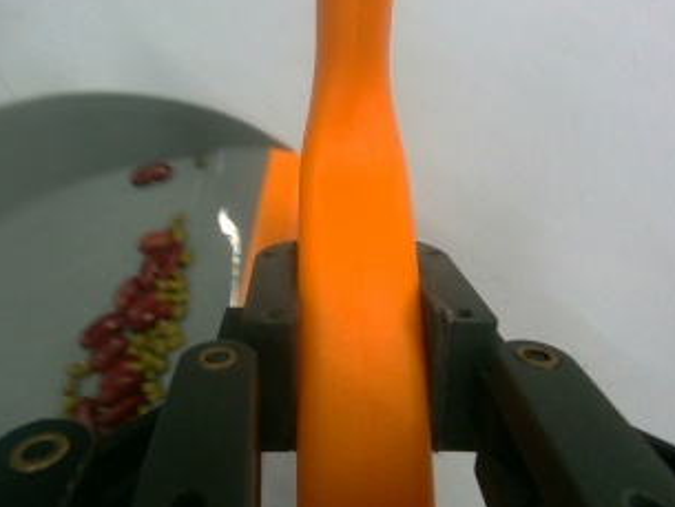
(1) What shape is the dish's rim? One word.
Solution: Round
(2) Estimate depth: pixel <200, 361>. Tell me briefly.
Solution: Somewhere near 69 mm.
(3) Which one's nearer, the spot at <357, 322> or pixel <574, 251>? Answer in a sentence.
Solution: I'd say the spot at <357, 322>.
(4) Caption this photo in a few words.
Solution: Gripper holding an orange handle near beans
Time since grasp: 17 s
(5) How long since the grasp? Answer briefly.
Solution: 17 s
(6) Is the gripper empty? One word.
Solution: No
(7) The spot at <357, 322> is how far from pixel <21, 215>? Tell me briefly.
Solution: Close to 162 mm.
